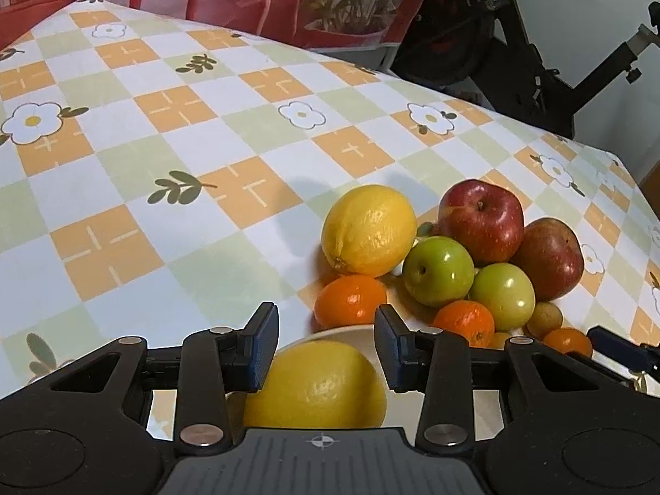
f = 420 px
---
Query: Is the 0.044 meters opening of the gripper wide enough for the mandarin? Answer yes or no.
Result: yes
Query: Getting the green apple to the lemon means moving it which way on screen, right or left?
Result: left
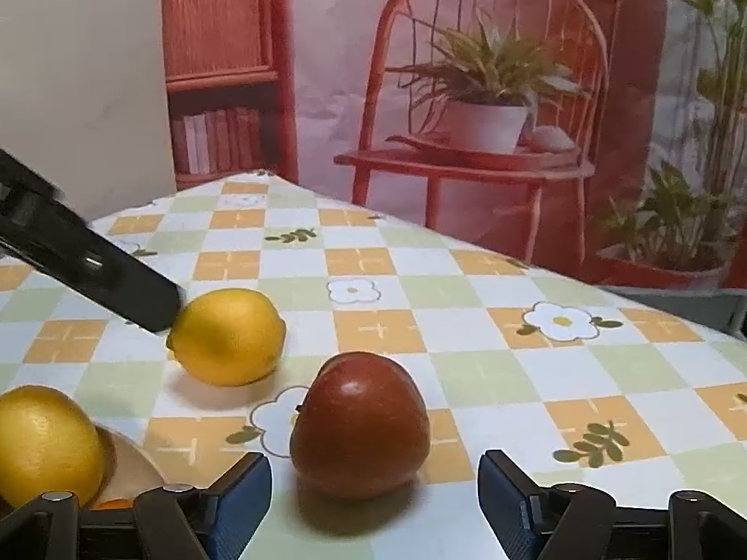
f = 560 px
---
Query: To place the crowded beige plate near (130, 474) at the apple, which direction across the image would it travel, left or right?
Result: right
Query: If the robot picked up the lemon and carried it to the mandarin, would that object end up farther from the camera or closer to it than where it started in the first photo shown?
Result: farther
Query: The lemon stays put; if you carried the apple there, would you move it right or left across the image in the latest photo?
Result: left
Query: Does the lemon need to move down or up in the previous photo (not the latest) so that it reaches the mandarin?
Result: up
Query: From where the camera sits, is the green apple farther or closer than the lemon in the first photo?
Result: farther
